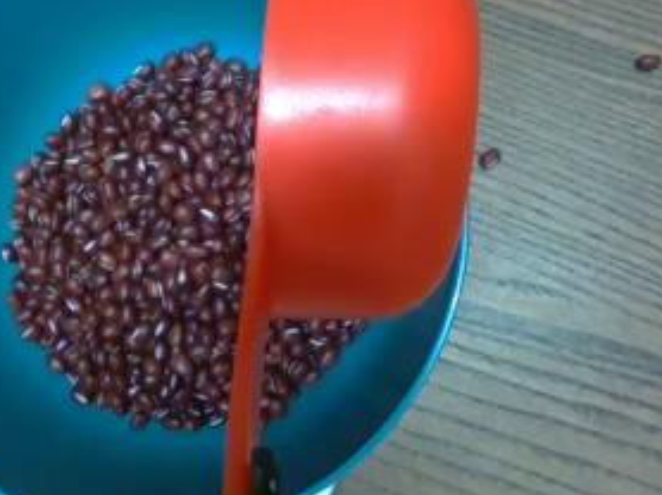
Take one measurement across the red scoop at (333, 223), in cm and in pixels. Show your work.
Physical size: about 2.9 cm
Edge pixels: (254, 217), (460, 235)
Size in pixels = sqrt((460 - 254)^2 + (235 - 217)^2) = 207 px
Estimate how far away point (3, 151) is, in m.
0.259
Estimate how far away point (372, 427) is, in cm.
19.7
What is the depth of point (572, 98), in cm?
29.4
